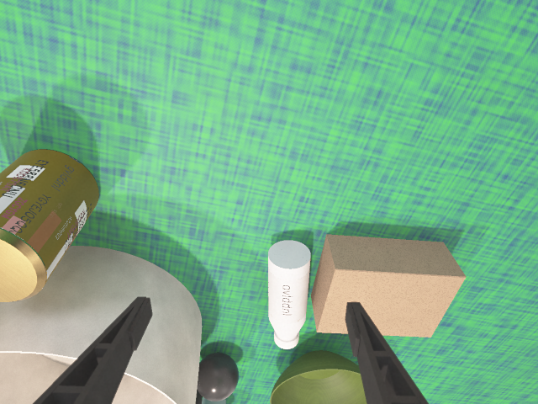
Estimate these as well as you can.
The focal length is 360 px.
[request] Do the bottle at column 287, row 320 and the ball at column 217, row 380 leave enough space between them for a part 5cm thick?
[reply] yes
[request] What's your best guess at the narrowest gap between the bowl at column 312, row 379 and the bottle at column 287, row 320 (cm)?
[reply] around 3cm
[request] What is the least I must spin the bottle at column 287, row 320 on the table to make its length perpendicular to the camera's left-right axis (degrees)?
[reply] around 2°
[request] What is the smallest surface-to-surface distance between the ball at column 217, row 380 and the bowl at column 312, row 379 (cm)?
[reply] around 5cm
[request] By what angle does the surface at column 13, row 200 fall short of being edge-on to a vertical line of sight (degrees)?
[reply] around 0°
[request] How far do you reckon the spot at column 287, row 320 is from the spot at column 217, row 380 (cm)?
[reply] around 14cm
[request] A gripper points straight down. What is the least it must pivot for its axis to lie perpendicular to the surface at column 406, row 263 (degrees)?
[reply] around 90°
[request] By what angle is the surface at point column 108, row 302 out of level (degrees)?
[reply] around 87°
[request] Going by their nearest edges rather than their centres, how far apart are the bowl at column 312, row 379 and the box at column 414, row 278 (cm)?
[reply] around 7cm
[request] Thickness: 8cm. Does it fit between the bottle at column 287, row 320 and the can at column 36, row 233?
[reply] yes
